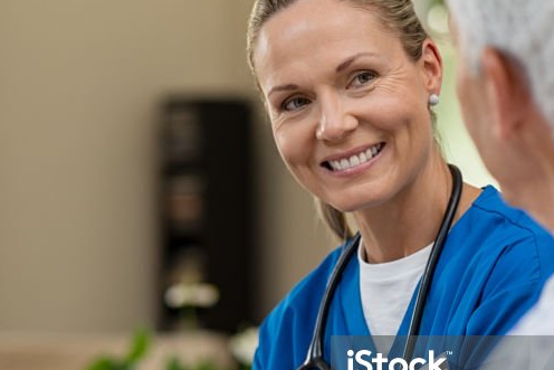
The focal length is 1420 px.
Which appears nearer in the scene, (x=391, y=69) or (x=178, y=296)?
(x=391, y=69)

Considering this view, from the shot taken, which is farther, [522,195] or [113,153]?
[113,153]

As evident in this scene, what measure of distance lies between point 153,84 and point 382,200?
4688mm

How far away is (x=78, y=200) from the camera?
239 inches

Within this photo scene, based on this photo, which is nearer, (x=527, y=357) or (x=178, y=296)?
(x=527, y=357)

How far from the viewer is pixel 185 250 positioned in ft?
19.9

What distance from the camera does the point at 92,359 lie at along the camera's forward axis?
4540mm

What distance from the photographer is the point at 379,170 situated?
5.43 ft

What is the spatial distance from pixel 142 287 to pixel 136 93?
853mm

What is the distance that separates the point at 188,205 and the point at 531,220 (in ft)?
14.8

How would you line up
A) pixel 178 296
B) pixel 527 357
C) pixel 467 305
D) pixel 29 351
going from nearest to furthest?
pixel 527 357 < pixel 467 305 < pixel 29 351 < pixel 178 296

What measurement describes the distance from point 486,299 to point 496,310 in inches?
0.9

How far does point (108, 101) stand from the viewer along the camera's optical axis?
20.2 ft

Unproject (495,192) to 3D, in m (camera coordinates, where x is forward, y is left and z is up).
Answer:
(1.63, -0.25, -0.01)

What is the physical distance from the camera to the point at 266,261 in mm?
6166

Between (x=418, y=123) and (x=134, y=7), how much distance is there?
184 inches

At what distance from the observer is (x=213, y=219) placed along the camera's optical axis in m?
5.94

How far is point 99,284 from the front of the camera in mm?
6089

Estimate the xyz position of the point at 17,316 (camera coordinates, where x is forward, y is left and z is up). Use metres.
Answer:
(5.94, 1.10, -0.56)

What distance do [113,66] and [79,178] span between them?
517 mm

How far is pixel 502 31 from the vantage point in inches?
37.7

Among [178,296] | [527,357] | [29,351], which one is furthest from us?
[178,296]

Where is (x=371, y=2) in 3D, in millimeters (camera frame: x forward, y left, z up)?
(1677, -110, 213)
